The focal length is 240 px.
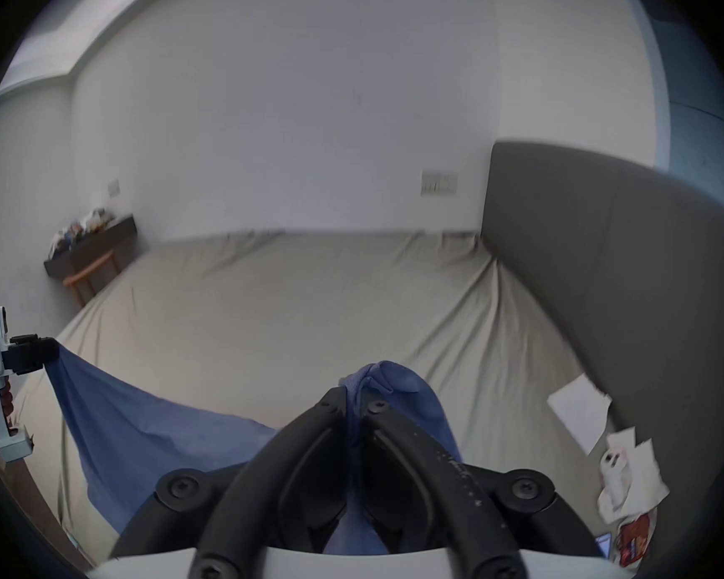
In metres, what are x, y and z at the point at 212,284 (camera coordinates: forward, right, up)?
(0.772, -0.554, 0.017)

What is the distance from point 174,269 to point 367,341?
98.9 centimetres

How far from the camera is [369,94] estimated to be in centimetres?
82.4

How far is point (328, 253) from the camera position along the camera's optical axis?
966mm

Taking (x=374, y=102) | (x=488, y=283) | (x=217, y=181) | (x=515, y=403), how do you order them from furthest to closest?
(x=217, y=181) > (x=374, y=102) > (x=488, y=283) > (x=515, y=403)

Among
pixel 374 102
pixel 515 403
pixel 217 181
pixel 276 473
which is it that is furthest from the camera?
pixel 217 181

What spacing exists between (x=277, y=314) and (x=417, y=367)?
401 mm

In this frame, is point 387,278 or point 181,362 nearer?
point 181,362

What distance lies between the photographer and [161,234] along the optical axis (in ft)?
3.96

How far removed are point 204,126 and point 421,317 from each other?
4.534ft

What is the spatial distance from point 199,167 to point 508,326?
1.57 metres

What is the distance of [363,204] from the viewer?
111.4cm

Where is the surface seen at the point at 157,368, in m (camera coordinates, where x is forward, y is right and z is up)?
(0.442, -0.530, -0.207)

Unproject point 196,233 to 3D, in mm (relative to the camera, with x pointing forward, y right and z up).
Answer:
(1210, -1020, 343)

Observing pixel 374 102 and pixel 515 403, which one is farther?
pixel 374 102

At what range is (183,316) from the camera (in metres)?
0.62

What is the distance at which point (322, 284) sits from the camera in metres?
0.77

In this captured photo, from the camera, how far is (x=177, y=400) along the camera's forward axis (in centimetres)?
38.2

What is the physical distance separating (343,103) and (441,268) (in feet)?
2.78

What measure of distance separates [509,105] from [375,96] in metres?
0.61

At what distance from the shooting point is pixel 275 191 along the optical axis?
1086 millimetres

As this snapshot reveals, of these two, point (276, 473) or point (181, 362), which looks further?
point (181, 362)

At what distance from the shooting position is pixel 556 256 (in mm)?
543
